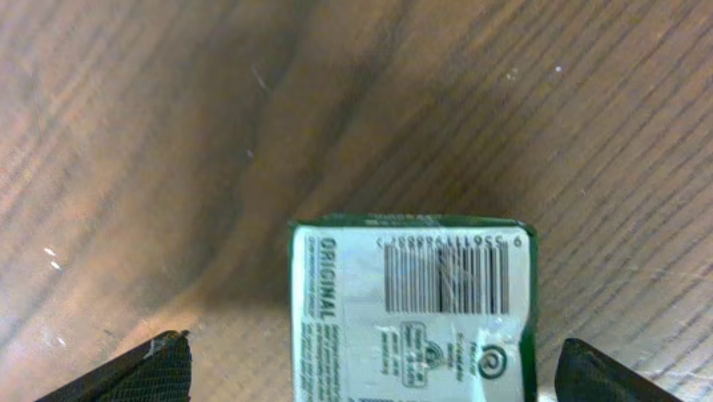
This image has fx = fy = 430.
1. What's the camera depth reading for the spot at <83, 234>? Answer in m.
It's roughly 0.14 meters from the lens.
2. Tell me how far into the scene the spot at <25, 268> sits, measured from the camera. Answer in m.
I'd say 0.15 meters.
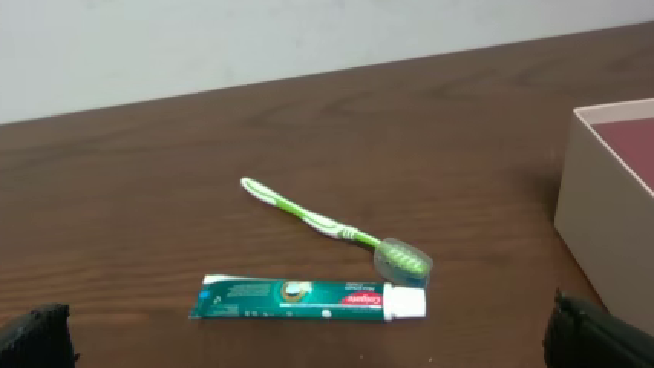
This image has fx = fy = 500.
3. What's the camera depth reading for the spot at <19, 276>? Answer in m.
It's roughly 0.37 meters from the lens.
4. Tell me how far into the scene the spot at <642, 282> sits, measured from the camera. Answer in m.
I'd say 0.25 meters.
